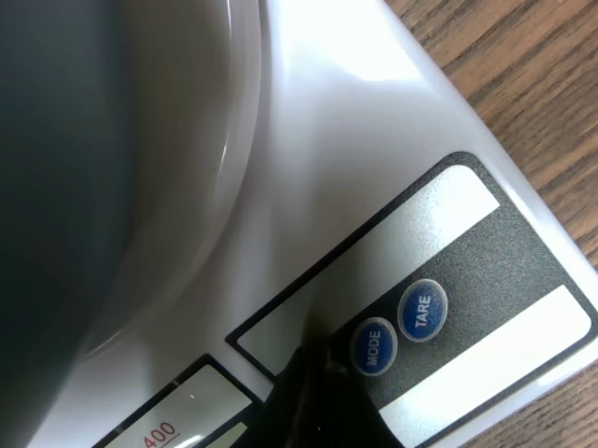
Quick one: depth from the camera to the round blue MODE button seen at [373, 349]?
Roughly 9.2 cm.

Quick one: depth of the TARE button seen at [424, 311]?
Roughly 8.8 cm.

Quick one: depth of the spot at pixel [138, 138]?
Roughly 8.6 cm.

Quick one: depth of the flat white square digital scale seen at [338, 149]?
Roughly 8.0 cm.

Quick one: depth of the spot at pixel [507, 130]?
Roughly 9.5 cm.

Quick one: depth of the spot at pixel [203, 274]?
Roughly 9.1 cm.

